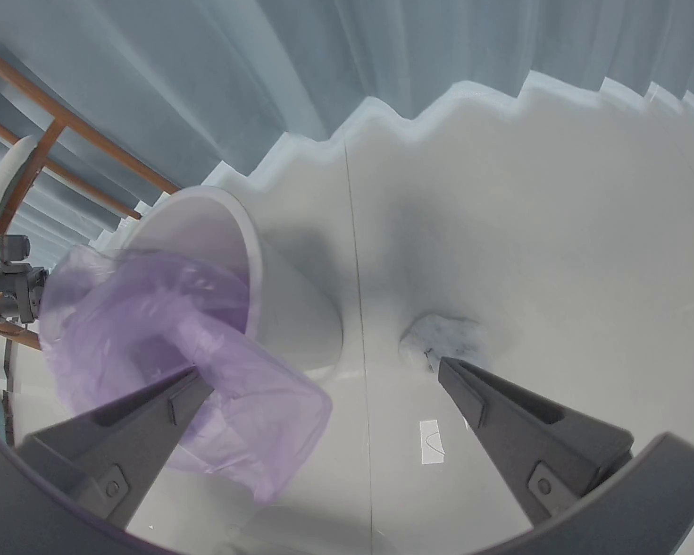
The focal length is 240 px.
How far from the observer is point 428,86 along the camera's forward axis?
13.57 inches

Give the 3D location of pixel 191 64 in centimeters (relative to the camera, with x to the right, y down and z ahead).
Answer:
(-24.2, -32.8, 24.9)

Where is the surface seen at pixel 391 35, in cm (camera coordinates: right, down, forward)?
(7.5, -35.3, 25.6)

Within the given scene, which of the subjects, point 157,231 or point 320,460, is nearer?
point 157,231

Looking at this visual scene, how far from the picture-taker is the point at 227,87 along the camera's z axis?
31.6cm

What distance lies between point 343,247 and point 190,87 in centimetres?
37.1

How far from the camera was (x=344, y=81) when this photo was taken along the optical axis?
35.9 centimetres

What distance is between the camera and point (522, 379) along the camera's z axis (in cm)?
24.8

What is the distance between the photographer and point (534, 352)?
25.2cm

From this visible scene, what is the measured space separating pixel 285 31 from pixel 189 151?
0.366 meters

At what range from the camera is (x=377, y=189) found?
396 millimetres

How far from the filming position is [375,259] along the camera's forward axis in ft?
1.199

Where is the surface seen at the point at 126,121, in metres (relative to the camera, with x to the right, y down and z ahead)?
(-0.436, -0.296, 0.307)

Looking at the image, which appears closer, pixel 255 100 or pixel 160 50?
pixel 160 50

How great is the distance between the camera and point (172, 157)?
435mm

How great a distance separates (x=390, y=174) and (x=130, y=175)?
0.671m

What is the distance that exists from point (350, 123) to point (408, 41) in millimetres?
211

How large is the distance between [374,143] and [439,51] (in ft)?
0.669

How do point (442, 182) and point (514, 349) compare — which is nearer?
point (514, 349)

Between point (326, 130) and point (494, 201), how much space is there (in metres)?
0.323

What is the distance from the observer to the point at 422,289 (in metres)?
0.330
